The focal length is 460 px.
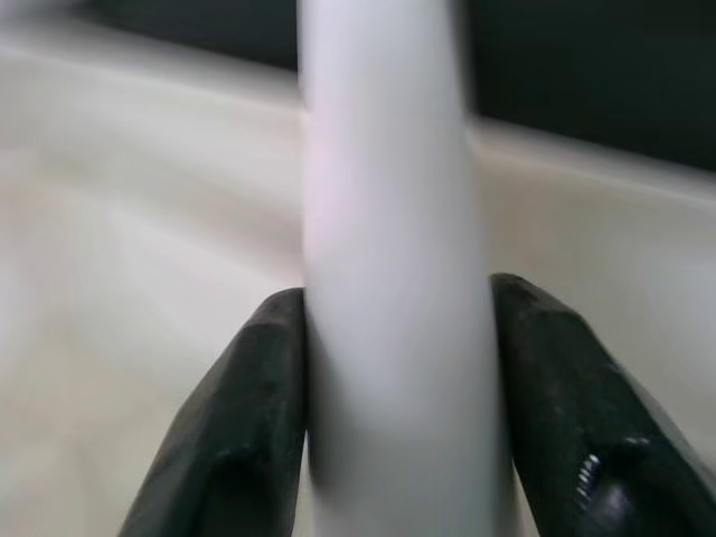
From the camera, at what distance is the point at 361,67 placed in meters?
0.086

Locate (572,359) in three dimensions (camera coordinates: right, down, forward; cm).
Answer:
(2.9, 1.2, 6.3)

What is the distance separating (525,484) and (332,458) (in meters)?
0.030

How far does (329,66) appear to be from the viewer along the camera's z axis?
0.090 m

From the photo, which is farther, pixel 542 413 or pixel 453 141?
pixel 453 141

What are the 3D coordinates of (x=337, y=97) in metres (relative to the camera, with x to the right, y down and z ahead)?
(-0.005, -0.033, 0.087)

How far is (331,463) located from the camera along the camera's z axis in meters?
0.072

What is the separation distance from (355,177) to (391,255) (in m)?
0.016

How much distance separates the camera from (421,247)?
0.076 meters

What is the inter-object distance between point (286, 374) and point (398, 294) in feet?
0.070

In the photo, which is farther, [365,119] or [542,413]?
[365,119]

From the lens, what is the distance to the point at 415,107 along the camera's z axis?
0.083 meters

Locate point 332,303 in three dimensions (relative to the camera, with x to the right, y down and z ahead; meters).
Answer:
(-0.005, 0.006, 0.076)

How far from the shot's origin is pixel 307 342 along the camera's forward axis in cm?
7.9

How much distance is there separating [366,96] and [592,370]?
5.9cm

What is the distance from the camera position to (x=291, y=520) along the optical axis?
0.065 metres

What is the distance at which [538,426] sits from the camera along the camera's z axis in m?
0.063

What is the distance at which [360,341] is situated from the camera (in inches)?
2.84
